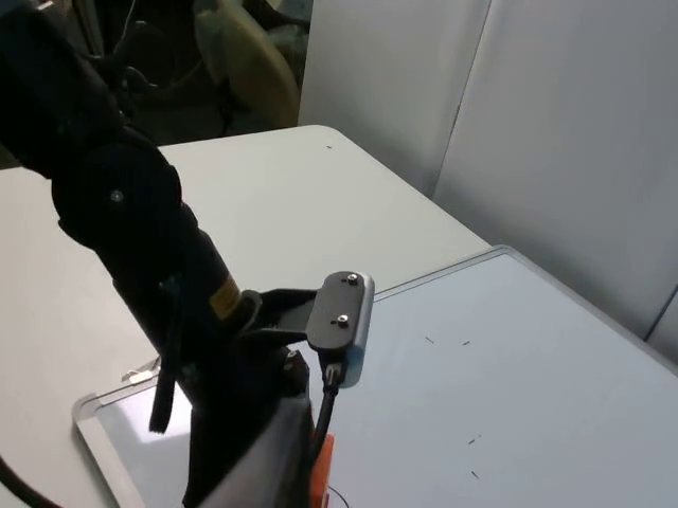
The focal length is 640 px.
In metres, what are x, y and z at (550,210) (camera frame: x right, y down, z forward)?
(0.287, -0.085, 0.878)

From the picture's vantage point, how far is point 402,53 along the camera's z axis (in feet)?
3.389

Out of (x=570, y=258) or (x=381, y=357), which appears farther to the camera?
(x=570, y=258)

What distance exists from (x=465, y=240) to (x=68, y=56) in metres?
0.699

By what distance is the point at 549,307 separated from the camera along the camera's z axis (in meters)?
0.801

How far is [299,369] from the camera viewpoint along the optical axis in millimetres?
388

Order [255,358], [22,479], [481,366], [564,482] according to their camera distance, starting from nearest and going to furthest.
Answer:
[255,358] < [22,479] < [564,482] < [481,366]

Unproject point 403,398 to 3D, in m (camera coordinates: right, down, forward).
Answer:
(0.064, 0.125, 0.638)

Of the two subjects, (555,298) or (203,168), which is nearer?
(555,298)

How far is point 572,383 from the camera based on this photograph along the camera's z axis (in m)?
0.697

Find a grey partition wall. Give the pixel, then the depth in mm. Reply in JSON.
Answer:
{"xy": [551, 127], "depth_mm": 845}

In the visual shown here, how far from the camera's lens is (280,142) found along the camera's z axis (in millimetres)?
1055

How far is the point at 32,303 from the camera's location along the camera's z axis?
2.184 ft

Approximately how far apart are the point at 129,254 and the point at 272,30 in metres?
1.870

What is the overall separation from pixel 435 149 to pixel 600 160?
0.944 ft

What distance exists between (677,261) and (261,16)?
163.0cm

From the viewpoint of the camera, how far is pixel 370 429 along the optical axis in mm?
600

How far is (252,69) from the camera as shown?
2055 mm
